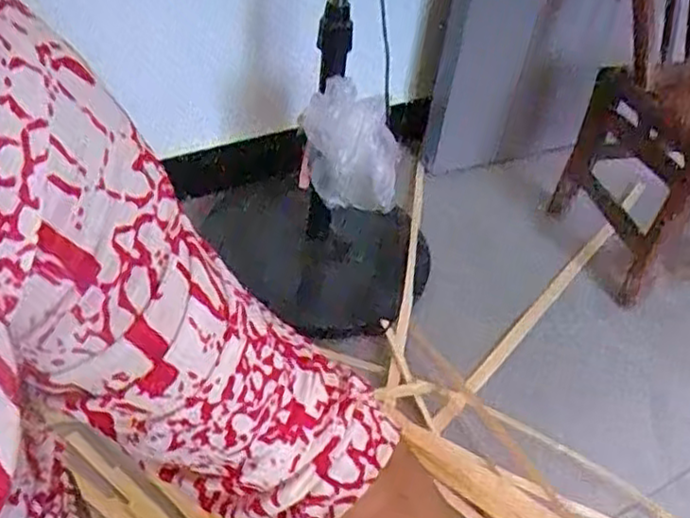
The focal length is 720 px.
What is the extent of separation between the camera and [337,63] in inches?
38.69

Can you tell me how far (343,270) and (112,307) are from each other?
3.242ft

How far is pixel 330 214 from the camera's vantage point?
111.4cm

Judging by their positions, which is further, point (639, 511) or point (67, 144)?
point (639, 511)

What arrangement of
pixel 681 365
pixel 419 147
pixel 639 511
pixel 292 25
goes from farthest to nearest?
pixel 419 147 → pixel 681 365 → pixel 292 25 → pixel 639 511

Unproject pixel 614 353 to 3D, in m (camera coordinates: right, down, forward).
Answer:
(0.441, 0.154, 1.176)

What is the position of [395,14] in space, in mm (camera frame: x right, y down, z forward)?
(71, -344, 1011)

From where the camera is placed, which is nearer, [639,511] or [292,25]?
[639,511]

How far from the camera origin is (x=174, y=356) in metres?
0.259

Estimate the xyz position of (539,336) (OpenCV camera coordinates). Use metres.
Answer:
(0.329, 0.132, 1.218)

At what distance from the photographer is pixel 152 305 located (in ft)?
0.810

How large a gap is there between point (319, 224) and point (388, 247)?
13.1 cm

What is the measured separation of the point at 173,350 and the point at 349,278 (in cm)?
97.1

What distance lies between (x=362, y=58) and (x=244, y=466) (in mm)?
849

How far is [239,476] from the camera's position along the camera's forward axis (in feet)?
0.999

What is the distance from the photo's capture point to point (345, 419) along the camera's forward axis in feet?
1.028

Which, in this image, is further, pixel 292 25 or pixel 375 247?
pixel 375 247

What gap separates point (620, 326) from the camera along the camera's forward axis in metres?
1.177

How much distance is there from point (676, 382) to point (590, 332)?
148mm

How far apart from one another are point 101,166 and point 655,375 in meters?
1.096

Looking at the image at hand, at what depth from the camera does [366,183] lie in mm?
1063

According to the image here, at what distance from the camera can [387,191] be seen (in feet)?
3.431

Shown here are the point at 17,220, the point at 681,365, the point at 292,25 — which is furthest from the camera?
the point at 681,365
